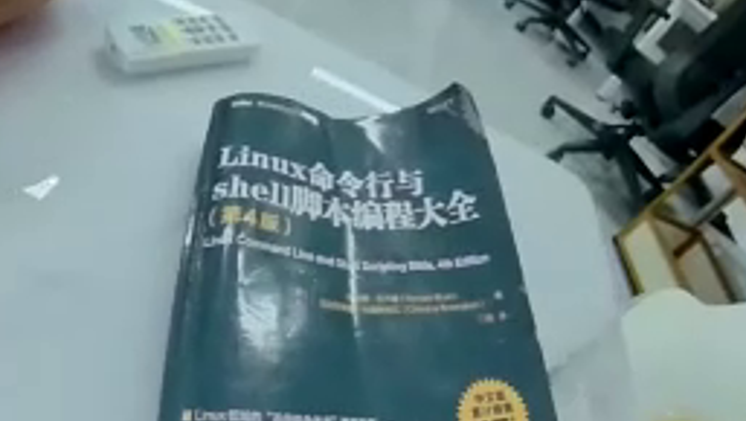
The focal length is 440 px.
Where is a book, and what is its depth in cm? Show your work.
Location: (346, 283)
Edges: (176, 280), (521, 264)
Span in the image = sqrt((521 - 176)^2 + (280 - 264)^2) = 345 px
True span: about 17.0 cm
Distance from the camera = focal length * true span / span in the image = 440 * 17.0 / 345 = 21.7 cm
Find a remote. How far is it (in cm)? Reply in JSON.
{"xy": [172, 45], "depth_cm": 30.1}
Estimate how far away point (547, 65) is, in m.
2.234
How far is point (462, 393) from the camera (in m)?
0.189
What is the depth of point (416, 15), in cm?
185.6
